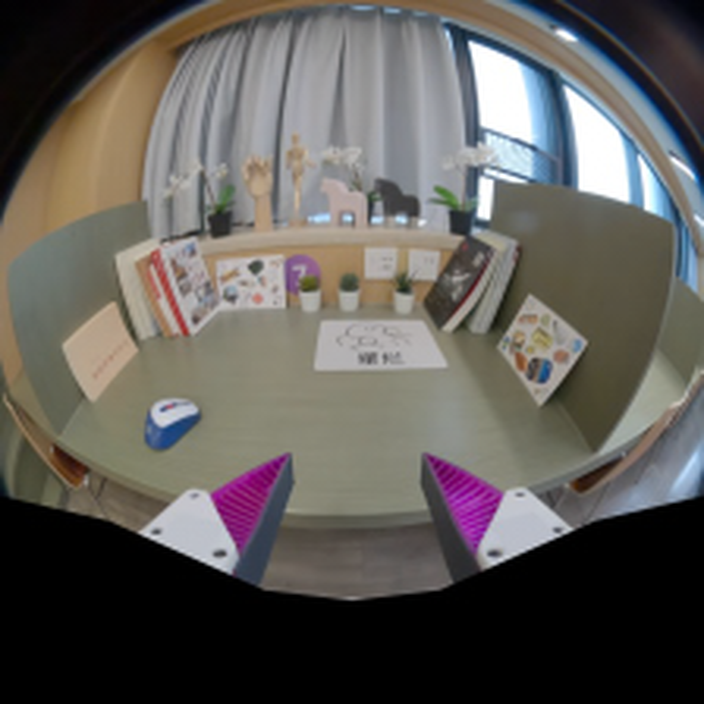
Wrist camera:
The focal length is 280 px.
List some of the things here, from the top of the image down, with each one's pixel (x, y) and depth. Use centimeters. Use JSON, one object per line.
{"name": "white orchid plant", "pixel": [479, 155], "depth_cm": 50.5}
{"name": "wooden mannequin figure", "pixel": [297, 158], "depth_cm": 69.3}
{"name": "white orchid plant", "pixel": [350, 158], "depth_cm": 68.8}
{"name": "wooden mannequin figure", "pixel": [256, 171], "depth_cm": 61.9}
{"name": "white orchid plant", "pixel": [221, 199], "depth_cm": 68.0}
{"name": "pink horse figurine", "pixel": [344, 202], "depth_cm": 70.0}
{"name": "black horse figurine", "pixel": [394, 202], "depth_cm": 69.7}
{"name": "purple round sign", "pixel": [303, 265], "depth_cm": 71.9}
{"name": "book", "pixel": [460, 275], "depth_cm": 63.2}
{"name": "small potted plant", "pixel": [350, 281], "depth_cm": 70.1}
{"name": "small potted plant", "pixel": [403, 281], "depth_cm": 69.8}
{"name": "book", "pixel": [240, 281], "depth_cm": 72.4}
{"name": "small potted plant", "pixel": [309, 287], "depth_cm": 71.4}
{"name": "book", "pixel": [133, 290], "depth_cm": 54.5}
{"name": "book", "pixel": [193, 293], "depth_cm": 62.7}
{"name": "book", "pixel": [485, 312], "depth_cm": 61.1}
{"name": "sticker-covered white board", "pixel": [341, 344], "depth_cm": 58.7}
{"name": "book", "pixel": [539, 344], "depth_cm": 45.4}
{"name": "blue and white mouse", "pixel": [165, 422], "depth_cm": 33.3}

